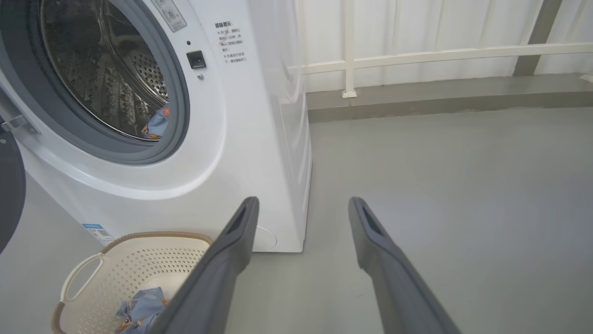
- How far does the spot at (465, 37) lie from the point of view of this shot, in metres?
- 0.935 metres.
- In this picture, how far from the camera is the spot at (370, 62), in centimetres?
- 99.2 centimetres.
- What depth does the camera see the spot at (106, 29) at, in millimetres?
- 570 millimetres.
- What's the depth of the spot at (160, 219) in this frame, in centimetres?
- 51.3 centimetres.
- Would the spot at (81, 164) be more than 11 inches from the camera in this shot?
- Yes.
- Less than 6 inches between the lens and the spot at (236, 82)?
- No.
